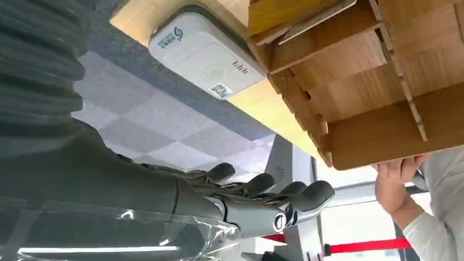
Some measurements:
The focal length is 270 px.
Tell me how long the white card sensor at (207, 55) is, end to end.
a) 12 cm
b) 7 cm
a
